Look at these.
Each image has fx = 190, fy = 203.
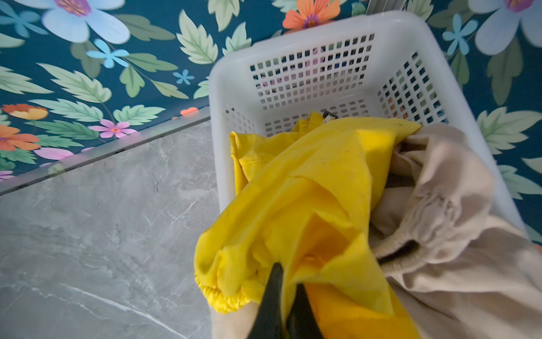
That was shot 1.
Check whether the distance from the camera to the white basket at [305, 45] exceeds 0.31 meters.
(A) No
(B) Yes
(A)
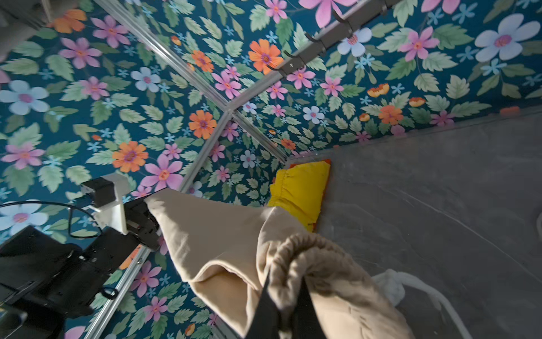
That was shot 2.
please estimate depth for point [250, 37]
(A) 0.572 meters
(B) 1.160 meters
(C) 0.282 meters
(A)
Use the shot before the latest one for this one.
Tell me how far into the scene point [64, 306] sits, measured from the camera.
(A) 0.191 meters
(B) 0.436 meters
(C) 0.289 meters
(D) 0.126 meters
(C)
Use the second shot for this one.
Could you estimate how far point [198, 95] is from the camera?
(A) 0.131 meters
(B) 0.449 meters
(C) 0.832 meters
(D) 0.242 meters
(C)
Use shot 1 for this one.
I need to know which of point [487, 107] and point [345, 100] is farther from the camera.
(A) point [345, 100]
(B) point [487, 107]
(A)
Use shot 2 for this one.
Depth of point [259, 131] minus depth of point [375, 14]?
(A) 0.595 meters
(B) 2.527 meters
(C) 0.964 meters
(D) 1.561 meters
(A)
